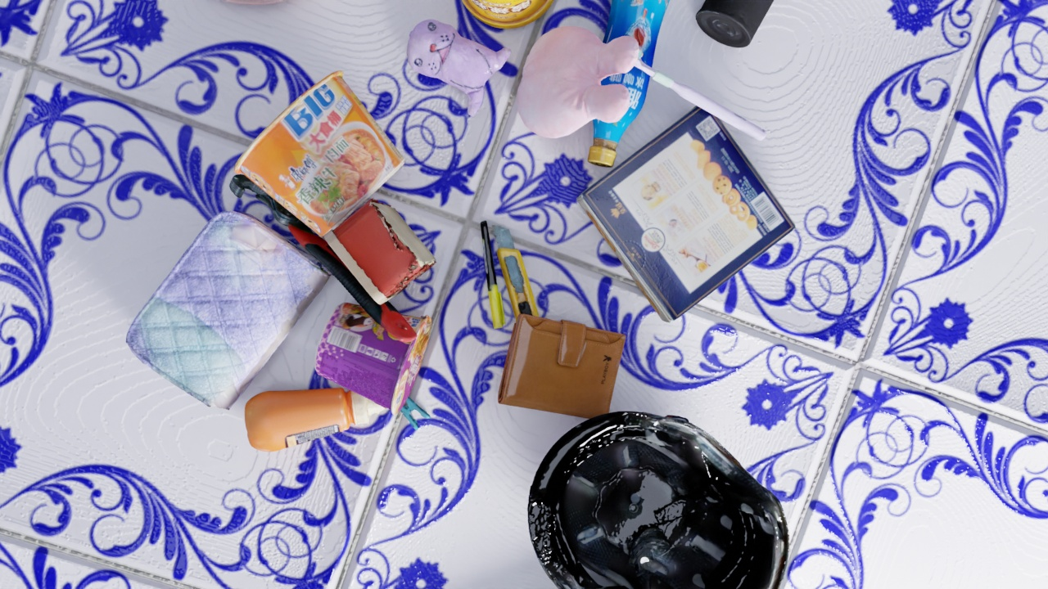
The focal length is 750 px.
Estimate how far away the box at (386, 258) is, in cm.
77.2
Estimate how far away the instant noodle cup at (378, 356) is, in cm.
81.3
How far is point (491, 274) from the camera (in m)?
0.85
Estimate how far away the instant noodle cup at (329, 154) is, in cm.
77.8
